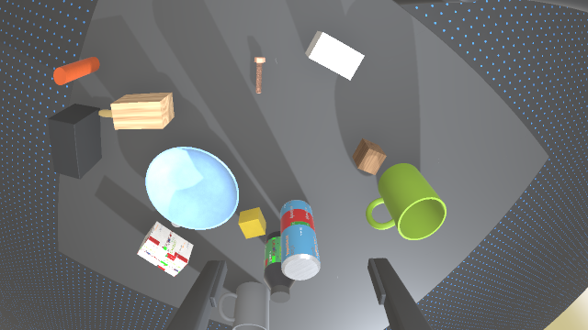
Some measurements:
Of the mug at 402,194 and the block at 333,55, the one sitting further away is the mug.
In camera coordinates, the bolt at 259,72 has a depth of 379 millimetres.
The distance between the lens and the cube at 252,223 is 463 millimetres.
